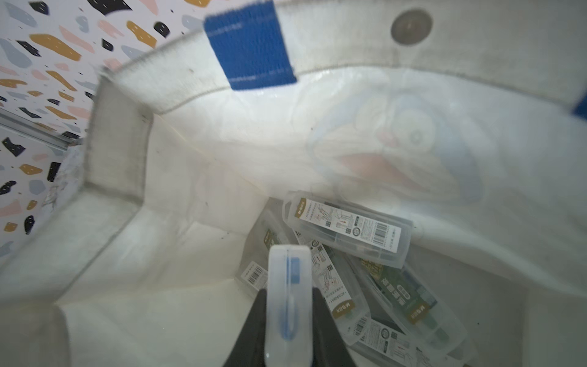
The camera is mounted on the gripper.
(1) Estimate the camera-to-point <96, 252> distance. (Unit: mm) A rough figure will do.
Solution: 105 mm
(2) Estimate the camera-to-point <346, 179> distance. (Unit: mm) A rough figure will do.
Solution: 203 mm
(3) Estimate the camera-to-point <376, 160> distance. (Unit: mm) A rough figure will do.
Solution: 162 mm
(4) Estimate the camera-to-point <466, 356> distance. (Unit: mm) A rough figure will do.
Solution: 188 mm
